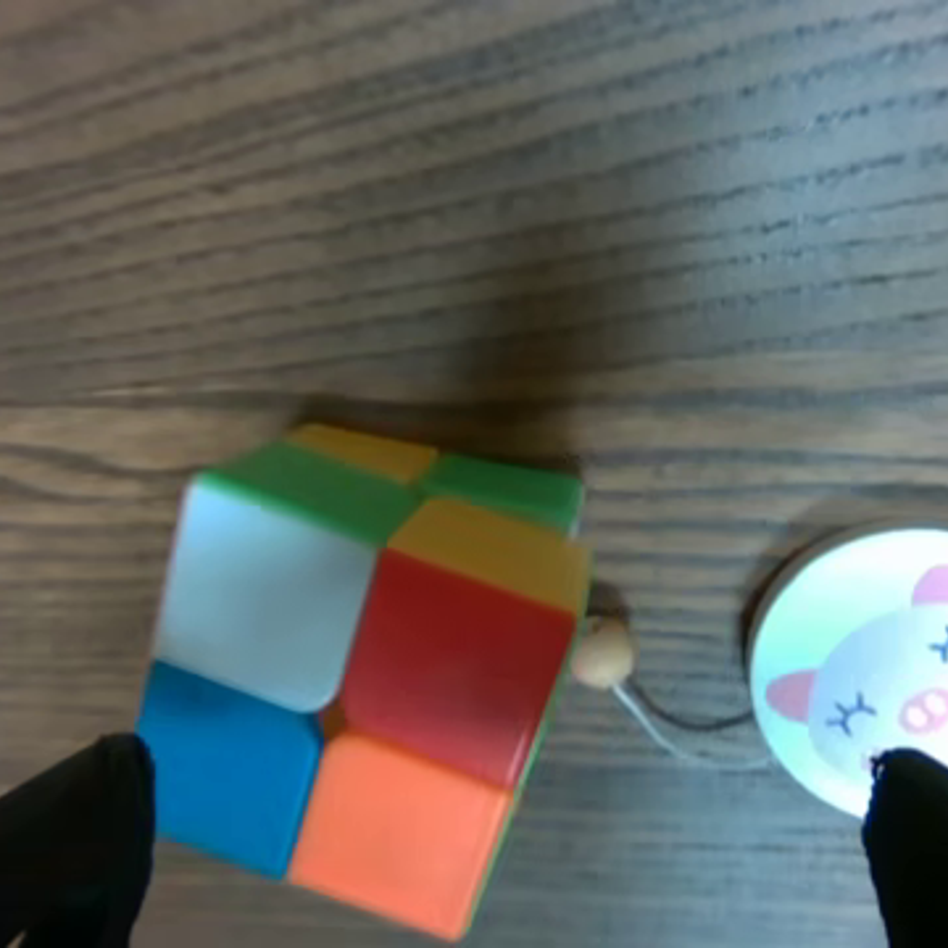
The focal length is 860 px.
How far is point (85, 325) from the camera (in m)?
0.151
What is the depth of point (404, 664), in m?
0.102
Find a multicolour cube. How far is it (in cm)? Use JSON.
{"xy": [375, 593], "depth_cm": 10.0}
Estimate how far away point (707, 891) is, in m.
0.160
